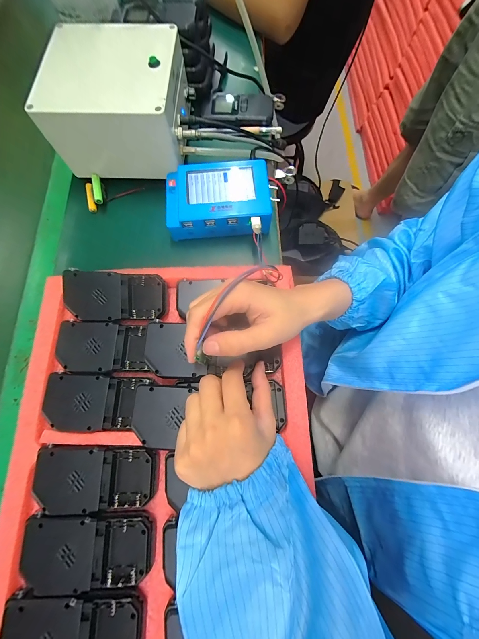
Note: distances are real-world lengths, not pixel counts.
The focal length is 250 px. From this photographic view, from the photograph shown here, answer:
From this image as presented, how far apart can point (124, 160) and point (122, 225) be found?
8.5 cm

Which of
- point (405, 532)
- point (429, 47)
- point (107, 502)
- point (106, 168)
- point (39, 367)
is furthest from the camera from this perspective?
point (429, 47)

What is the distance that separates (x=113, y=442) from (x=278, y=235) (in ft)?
1.073

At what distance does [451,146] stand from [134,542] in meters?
0.892

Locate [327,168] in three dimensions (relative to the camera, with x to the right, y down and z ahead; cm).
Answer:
(48.1, -82.7, 136.4)

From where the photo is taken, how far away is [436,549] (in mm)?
190

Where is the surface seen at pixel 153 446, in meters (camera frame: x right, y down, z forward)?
(-0.081, 0.119, 0.234)

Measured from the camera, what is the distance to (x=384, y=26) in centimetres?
112.9

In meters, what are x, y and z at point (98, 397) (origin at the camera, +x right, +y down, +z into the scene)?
(-0.150, 0.083, 0.264)

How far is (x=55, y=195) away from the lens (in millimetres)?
374

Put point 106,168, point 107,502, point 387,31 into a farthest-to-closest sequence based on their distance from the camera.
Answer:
point 387,31 → point 106,168 → point 107,502

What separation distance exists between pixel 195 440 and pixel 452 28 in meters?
1.428

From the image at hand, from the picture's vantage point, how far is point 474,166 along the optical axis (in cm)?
22.7

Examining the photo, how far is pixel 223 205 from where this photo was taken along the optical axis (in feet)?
1.047

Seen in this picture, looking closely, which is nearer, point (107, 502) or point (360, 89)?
point (107, 502)

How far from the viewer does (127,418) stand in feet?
0.889

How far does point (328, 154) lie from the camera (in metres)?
1.325

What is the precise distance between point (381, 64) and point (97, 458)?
69.83 inches

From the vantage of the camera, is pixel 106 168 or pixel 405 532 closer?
pixel 405 532

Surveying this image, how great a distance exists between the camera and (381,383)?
262mm

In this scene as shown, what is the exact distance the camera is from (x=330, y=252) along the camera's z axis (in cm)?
75.1

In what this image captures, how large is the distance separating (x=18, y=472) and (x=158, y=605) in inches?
7.25

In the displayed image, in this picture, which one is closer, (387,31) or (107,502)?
(107,502)
